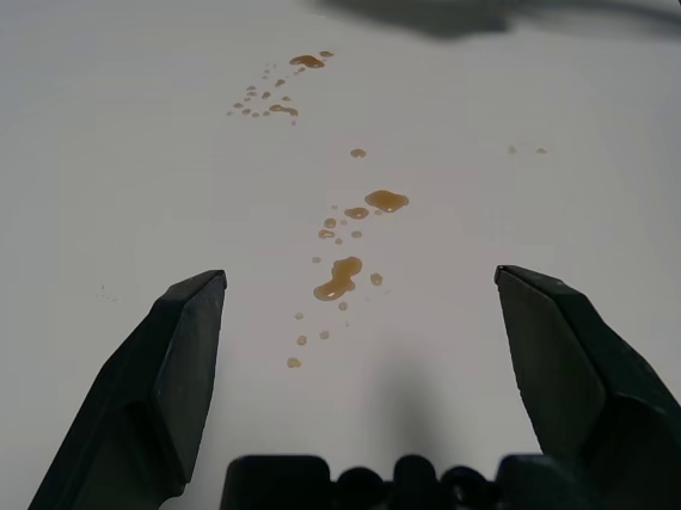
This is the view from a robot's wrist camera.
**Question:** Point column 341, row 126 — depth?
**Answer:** I'd estimate 307 millimeters.

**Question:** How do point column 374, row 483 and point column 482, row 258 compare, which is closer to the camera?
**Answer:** That would be point column 374, row 483.

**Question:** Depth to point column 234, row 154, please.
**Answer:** Roughly 284 millimeters from the viewpoint.

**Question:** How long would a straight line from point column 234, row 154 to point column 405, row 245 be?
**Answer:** Just about 120 millimeters.

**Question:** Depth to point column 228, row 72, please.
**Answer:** Roughly 348 millimeters.

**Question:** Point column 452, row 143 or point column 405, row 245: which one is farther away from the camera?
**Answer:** Point column 452, row 143, I'd say.

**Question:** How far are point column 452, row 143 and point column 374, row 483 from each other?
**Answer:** I'd say 263 millimeters.

